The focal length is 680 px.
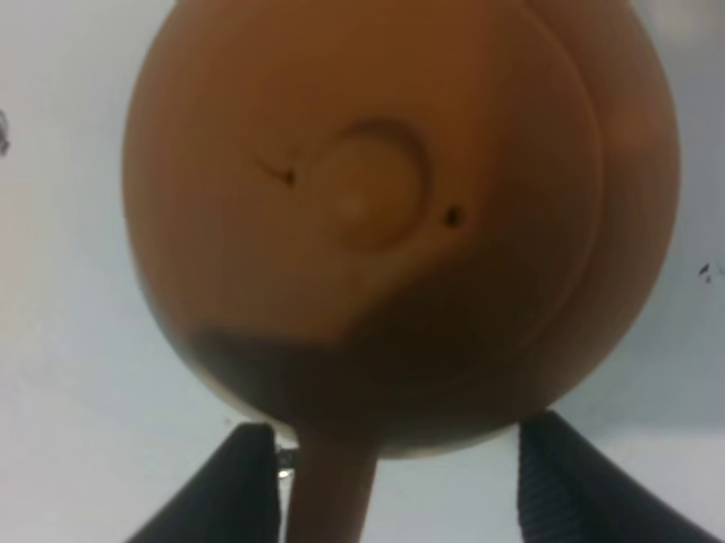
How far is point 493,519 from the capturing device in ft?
0.526

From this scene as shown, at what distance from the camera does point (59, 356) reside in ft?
0.542

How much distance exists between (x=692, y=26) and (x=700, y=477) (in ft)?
0.326

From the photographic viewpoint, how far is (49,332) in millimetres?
165

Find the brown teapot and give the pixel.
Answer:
(397, 216)

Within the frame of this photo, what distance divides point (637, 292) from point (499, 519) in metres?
0.061

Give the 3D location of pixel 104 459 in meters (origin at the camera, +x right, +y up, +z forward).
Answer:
(-0.062, -0.045, 0.167)

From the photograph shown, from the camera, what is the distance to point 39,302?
0.164 m

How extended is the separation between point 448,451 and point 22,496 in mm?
105

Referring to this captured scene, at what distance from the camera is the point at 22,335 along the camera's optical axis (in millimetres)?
165

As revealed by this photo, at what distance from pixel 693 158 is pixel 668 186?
0.46 inches

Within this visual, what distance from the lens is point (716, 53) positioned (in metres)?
0.147

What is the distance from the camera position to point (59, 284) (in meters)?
0.163

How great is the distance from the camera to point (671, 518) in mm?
83

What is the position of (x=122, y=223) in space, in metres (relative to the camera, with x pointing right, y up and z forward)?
(-0.056, 0.012, 0.161)
